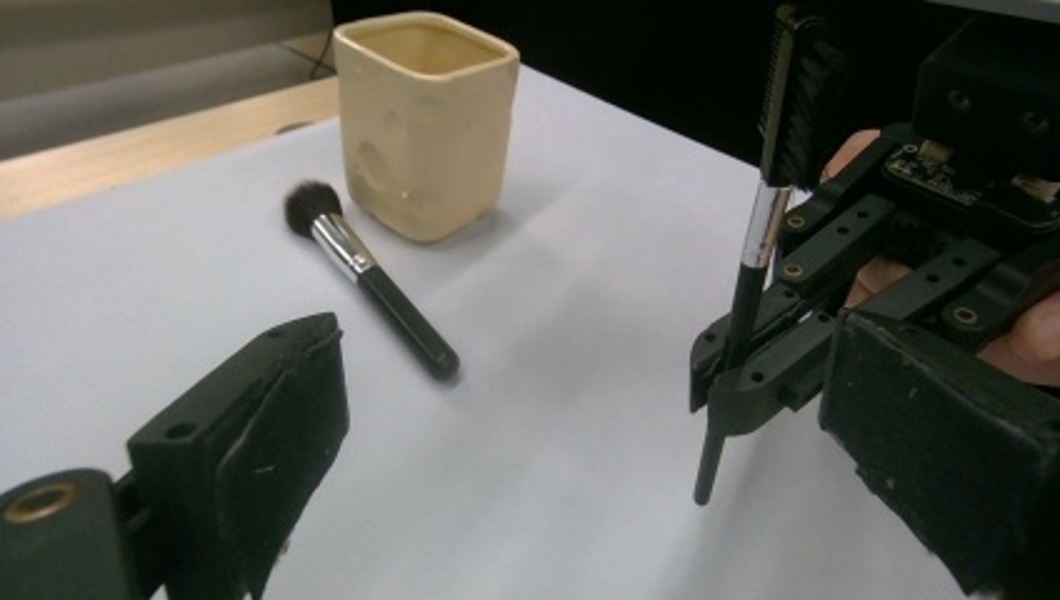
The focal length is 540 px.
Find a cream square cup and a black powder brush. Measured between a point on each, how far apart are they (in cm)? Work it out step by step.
Cream square cup: at (426, 118), depth ≈ 27.8 cm
Black powder brush: at (368, 286), depth ≈ 29.1 cm
Difference across the image ≈ 9.2 cm
Depth difference = 29.1 − 27.8 = 1.3 cm
Total distance = √(difference across the image² + depth difference²) = √(9.2² + 1.3²) = 9.3 cm
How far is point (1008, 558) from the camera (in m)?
0.061
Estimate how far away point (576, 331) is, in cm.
30.9
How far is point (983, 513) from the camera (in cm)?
6.4
